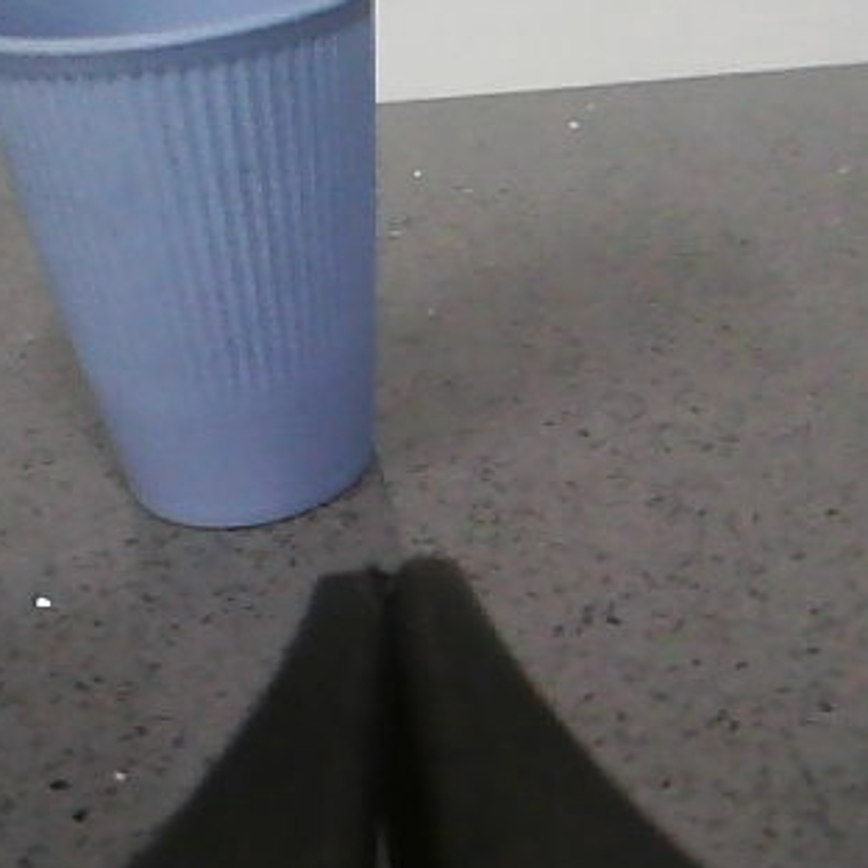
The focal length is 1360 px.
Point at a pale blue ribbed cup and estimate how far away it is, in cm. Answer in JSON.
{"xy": [182, 101], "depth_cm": 23.3}
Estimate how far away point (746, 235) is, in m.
0.400
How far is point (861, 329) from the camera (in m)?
0.335
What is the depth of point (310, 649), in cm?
9.2
